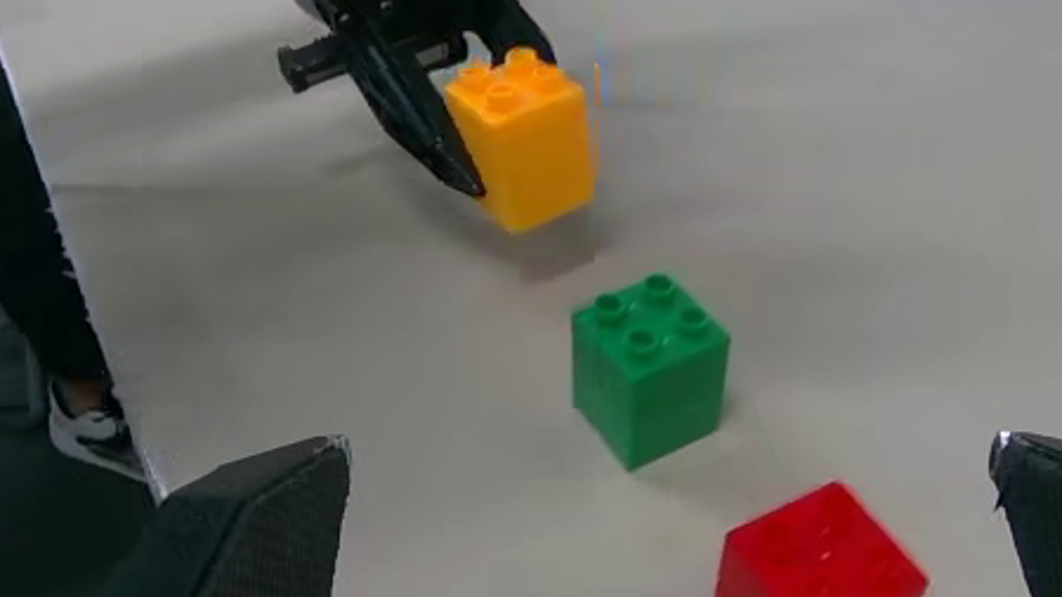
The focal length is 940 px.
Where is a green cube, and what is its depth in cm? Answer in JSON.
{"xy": [650, 371], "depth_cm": 22.9}
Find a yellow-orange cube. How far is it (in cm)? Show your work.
Pixel: (518, 140)
Endpoints: (503, 62), (558, 217)
Apparent size = sqrt((558 - 503)^2 + (217 - 62)^2) = 164 px
Real size: about 4.7 cm
Depth = focal length * real size / apparent size = 940 * 4.7 / 164 = 26.9 cm
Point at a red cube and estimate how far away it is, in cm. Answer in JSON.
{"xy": [813, 591], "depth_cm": 18.5}
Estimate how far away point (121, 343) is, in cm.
28.7
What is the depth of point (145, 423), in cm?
26.4
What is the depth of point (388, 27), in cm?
29.6
